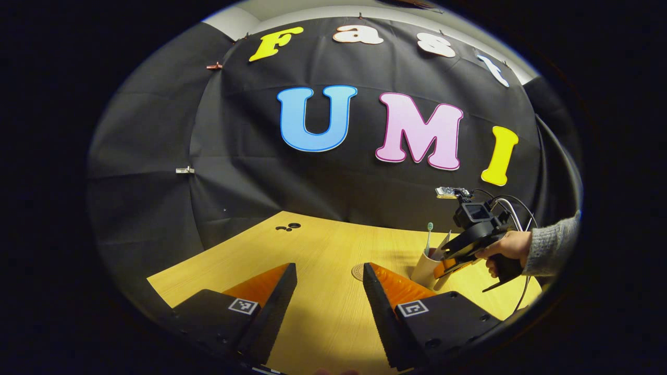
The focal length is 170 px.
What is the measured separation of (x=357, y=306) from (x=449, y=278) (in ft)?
0.947

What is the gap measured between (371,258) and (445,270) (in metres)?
0.270

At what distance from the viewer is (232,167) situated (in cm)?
71.4

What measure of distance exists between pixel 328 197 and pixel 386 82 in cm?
62.1

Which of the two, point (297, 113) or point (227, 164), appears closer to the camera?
point (297, 113)

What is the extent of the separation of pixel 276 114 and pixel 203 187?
0.522 meters

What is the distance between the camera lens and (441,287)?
28.5 centimetres

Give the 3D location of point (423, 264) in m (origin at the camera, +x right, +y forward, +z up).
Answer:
(0.224, 0.334, -0.206)

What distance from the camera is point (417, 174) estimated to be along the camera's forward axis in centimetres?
61.3

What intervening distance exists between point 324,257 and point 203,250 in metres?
0.667

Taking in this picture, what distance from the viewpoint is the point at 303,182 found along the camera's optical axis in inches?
29.15

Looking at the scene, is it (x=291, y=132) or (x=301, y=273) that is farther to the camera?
(x=291, y=132)

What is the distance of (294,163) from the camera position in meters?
0.697

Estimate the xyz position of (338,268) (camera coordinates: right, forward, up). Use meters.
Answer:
(0.017, 0.434, -0.253)

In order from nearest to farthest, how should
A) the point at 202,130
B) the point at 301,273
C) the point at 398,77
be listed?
the point at 301,273 → the point at 398,77 → the point at 202,130

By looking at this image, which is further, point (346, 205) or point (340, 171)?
point (346, 205)

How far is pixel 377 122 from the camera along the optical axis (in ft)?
1.865

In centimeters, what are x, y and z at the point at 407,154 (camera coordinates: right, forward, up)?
(29.1, 59.1, 16.3)

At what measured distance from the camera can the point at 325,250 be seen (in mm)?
532

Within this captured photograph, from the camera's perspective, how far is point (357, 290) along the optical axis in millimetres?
340

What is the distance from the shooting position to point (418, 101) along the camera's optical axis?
0.504 m

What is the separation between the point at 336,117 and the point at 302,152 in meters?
0.216

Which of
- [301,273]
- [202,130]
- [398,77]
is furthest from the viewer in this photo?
[202,130]
